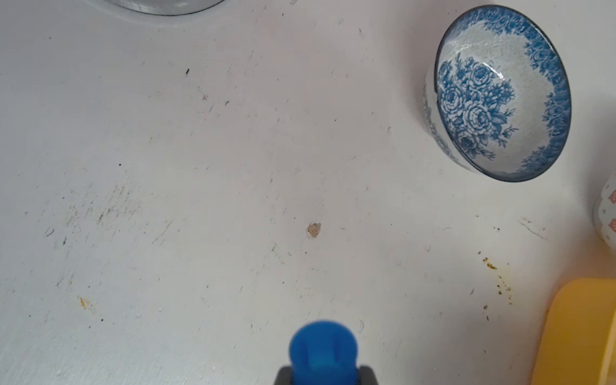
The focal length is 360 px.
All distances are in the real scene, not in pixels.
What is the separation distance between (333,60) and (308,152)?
0.074 m

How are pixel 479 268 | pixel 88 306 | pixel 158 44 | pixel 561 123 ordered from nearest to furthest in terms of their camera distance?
pixel 88 306 → pixel 158 44 → pixel 561 123 → pixel 479 268

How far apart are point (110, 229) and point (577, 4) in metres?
0.481

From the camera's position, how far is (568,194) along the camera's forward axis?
348 millimetres

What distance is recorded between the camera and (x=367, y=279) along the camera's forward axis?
11.08 inches

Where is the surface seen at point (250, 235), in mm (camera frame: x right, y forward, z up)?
(-40, 258, -28)

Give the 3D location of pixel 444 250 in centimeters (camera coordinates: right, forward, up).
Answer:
(11.1, 30.3, -4.3)

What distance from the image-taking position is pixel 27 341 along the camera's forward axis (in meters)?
0.215

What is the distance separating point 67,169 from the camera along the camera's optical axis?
8.90 inches

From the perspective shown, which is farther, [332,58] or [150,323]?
[332,58]

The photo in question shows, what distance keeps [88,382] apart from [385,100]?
0.275m

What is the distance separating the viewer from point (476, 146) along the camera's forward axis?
0.295 metres

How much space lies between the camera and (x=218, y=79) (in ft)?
0.845

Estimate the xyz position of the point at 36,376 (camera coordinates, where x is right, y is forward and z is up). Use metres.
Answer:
(-0.159, 0.216, -0.100)

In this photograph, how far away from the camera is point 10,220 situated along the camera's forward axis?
8.49 inches

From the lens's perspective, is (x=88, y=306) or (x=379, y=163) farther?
(x=379, y=163)

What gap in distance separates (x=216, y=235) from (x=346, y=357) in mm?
182

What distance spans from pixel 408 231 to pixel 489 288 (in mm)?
88

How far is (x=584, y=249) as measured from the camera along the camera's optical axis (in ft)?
1.145

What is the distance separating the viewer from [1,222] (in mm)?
214

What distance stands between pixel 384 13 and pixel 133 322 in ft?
0.949

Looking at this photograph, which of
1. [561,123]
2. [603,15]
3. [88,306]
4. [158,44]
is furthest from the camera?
[603,15]

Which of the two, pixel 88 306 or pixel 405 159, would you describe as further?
pixel 405 159
